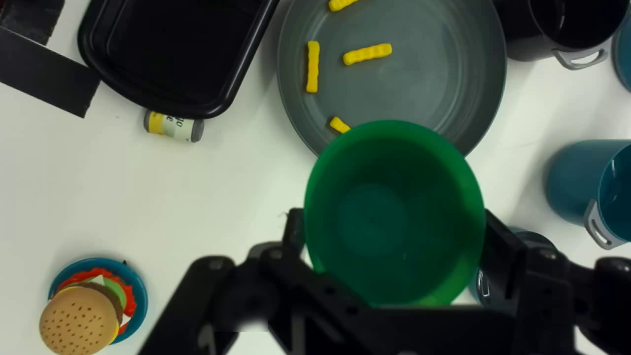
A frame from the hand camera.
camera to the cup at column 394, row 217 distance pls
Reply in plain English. It's about 18.5 cm away.
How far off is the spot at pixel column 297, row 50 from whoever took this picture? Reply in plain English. I'd estimate 39.2 cm.
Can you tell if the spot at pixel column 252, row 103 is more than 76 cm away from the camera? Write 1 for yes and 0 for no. 0
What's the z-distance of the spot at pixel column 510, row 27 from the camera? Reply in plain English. The camera is 39.1 cm from the spot at pixel column 510, row 27.
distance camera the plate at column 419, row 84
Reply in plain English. Close to 41.6 cm.
